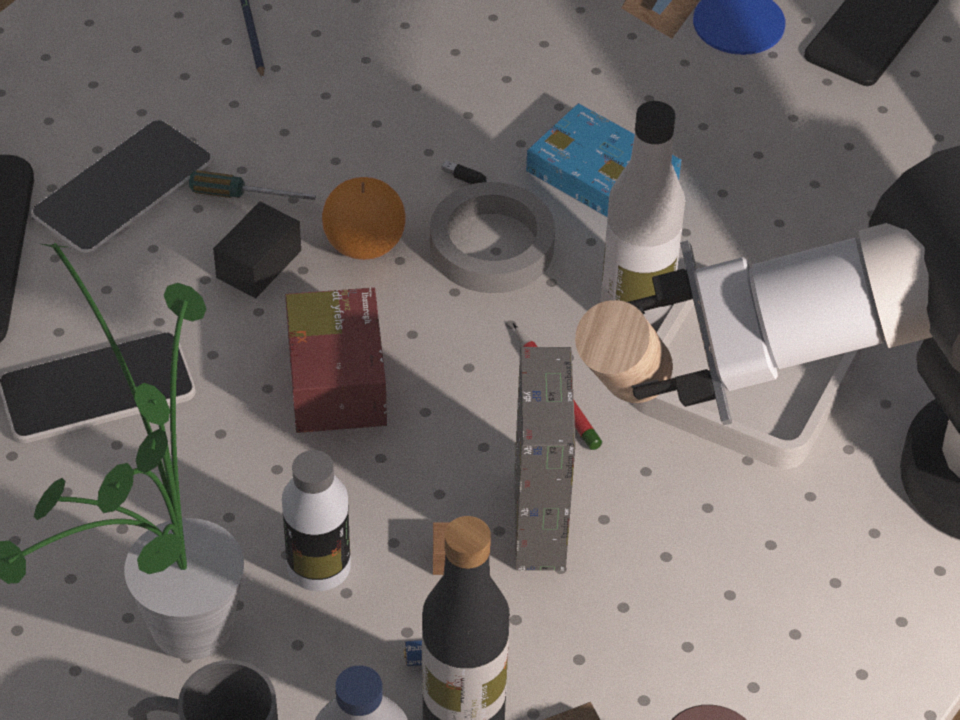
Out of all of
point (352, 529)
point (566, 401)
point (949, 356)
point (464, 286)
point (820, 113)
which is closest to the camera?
point (949, 356)

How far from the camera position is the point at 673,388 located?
61.69 inches

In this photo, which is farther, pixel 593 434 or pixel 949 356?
pixel 593 434

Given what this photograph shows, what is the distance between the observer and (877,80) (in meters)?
2.180

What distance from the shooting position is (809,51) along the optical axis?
2.194 m

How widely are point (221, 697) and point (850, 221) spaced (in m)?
0.719

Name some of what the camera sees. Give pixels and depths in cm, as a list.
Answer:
- phone (89, 387): 193.1 cm

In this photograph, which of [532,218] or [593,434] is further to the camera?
[532,218]

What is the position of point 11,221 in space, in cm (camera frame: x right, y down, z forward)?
(-39.8, -11.8, 204.2)

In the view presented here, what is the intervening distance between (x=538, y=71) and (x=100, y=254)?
43.8cm

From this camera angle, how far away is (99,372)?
6.369 feet

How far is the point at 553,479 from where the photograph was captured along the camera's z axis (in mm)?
1745

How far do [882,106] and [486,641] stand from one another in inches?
30.21

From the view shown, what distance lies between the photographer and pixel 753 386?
1950 millimetres

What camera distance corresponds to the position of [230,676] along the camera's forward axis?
5.526 ft

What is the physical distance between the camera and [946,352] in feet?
4.961

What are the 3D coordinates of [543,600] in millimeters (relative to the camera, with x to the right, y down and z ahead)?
(48, 182, 1818)

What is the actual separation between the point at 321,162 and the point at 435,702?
594mm
